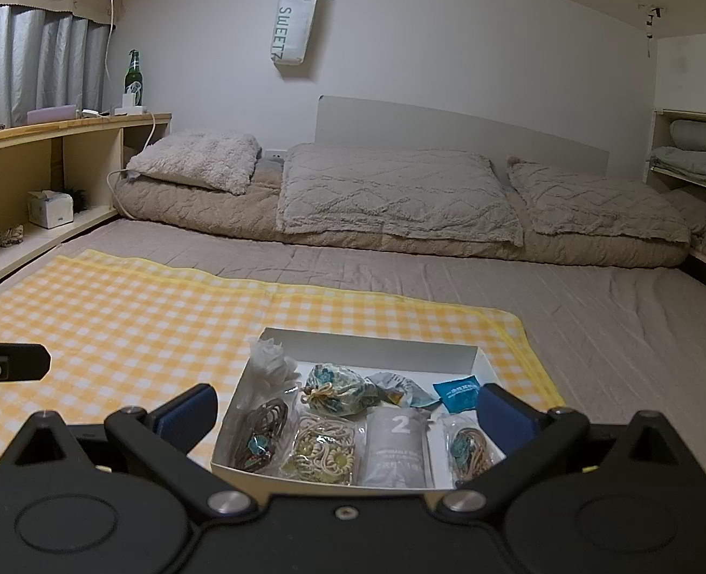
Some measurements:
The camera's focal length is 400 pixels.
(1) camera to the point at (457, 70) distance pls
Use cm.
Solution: 127.2 cm
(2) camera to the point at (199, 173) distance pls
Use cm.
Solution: 108.6 cm
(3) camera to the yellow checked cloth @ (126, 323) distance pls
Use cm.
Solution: 61.0 cm
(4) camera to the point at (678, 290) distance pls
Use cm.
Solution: 96.0 cm
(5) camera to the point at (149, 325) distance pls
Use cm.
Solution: 62.1 cm
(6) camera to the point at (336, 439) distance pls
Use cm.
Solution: 39.6 cm
